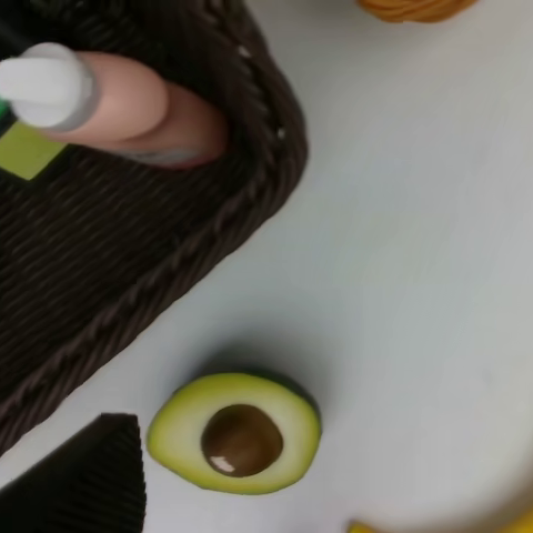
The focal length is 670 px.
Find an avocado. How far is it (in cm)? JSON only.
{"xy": [237, 433], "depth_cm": 30.4}
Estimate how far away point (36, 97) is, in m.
0.22
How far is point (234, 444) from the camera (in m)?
0.30
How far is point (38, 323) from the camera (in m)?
0.35
